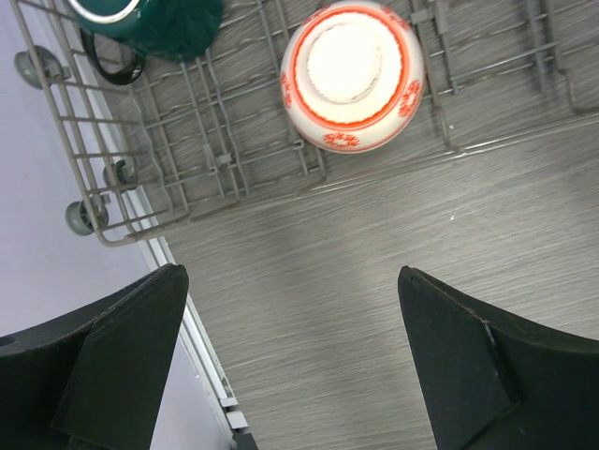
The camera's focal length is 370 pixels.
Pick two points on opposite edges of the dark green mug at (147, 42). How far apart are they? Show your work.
True span: about 9.7 cm
Edges: (82, 42), (211, 42)
Span in the image = 211 - 82 = 129 px
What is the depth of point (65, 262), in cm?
34.6
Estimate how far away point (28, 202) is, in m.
0.331
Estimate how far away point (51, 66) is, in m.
0.277
